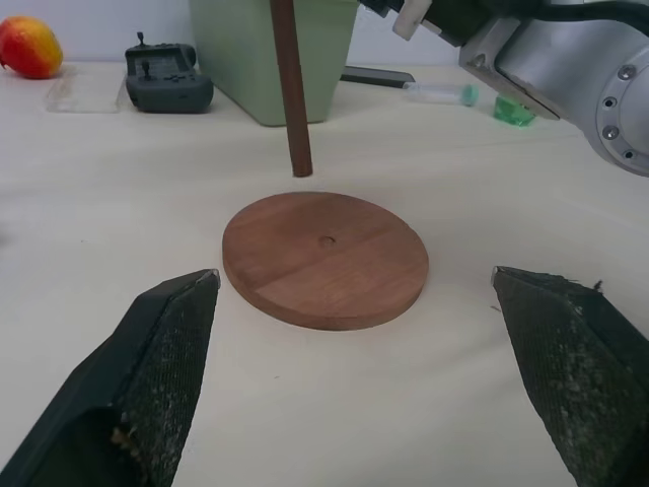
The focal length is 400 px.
Question: Give the depth of the surface at (595,308) relative to the camera.
Answer: 70 millimeters

Question: What's the z-distance of the surface at (167,326) from the camera?
Answer: 71 millimeters

Question: Say how much deeper the surface at (636,81) sits than the surface at (535,294).
Answer: 83 millimeters

Question: How far do you reckon the surface at (524,281) is from the surface at (535,294)?
Answer: 6 millimeters

Question: In this image, which is closer: the surface at (251,114) or the surface at (148,415)?
Answer: the surface at (148,415)

Question: Please report the distance between the lens and the surface at (524,281).
Answer: 88 millimeters

Question: what's the real distance the surface at (148,415) to the surface at (636,81)
Answer: 213 millimeters

